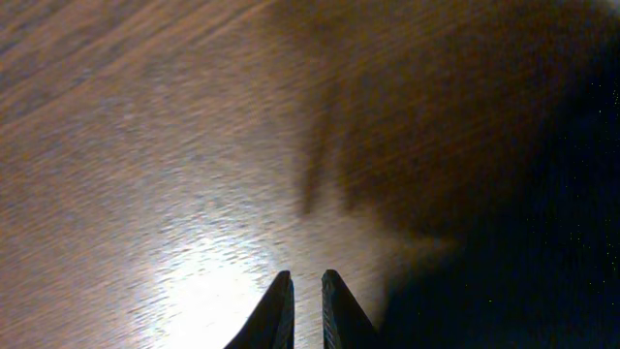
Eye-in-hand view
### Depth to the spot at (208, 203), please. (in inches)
Looks like 4.0 in.

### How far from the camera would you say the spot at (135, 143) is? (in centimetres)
I'd estimate 9.1 cm.

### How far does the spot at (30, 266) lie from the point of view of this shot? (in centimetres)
That's 11.0 cm.

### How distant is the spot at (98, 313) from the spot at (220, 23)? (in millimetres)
Close to 117 mm.

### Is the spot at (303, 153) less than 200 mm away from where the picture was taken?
yes

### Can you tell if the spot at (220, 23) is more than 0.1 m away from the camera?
no

